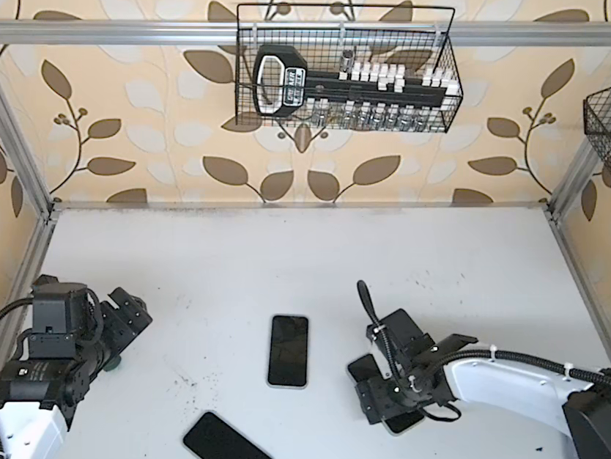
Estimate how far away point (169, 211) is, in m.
1.226
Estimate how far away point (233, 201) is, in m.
1.255
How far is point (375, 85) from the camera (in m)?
0.834
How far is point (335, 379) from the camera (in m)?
0.947
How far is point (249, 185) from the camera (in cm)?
123.0
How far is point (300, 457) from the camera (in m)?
0.869
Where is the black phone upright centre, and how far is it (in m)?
(288, 348), 0.987 m
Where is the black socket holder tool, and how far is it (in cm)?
(365, 95), 84.6 cm
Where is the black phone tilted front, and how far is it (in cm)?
(233, 455), 86.9 cm
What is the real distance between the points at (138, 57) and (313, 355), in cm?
63.5
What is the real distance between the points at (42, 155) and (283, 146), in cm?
52.4
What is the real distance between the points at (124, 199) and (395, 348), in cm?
76.1
